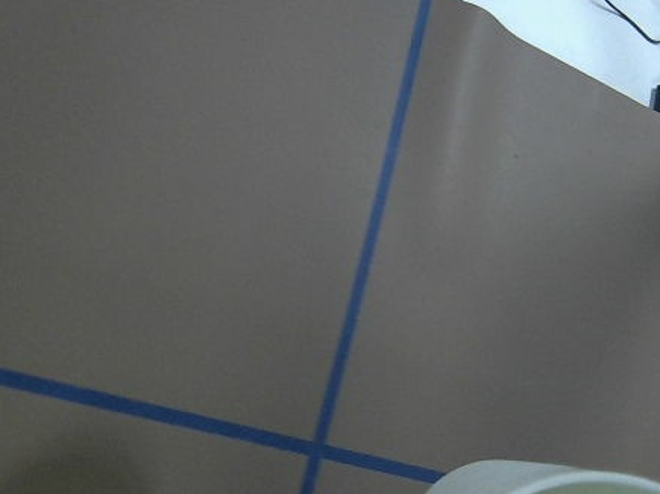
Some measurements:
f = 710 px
Question: Report the point-to-point distance between point [94, 335] and point [169, 9]. [millimetres]
Answer: 235 millimetres

Question: distance camera point [29, 244]
[millimetres]
Answer: 441 millimetres

Question: What depth would a depth sensor at the camera report for point [374, 168] (millimetres)?
Answer: 553 millimetres

Question: So how much further back is point [598, 423] than point [169, 9], then (millimetres)?
Answer: 91 millimetres

Question: For this image, determine the depth of point [94, 335]. [millimetres]
Answer: 446 millimetres

